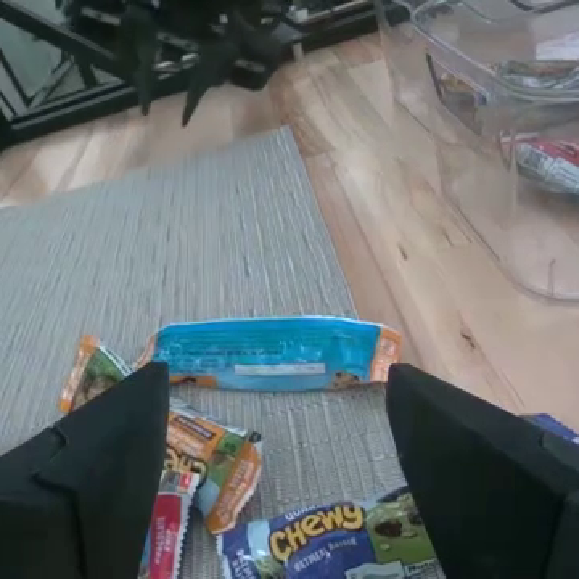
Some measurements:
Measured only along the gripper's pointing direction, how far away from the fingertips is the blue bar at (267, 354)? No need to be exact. 0.14 meters.
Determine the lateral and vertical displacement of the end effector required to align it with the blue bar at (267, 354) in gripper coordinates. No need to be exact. 0.01 meters to the right, then 0.06 meters down.
